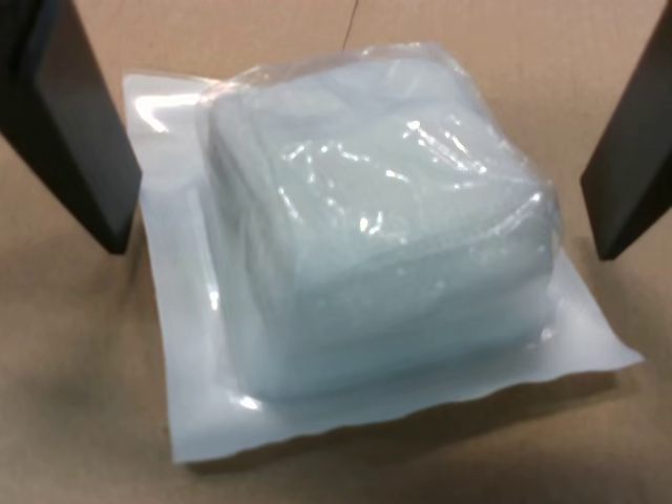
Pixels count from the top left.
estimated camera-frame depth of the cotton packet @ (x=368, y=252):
9.1 centimetres
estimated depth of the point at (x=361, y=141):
10.4 centimetres
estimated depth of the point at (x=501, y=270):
9.6 centimetres
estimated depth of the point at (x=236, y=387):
10.3 centimetres
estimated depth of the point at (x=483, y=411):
10.6 centimetres
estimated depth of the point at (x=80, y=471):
9.8 centimetres
